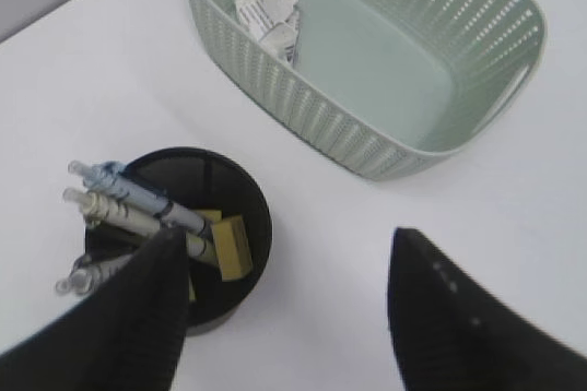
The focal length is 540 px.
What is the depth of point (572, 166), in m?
0.396
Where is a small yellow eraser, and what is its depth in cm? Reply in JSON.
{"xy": [227, 232], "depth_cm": 28.5}
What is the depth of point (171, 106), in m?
0.372
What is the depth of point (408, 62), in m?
0.412
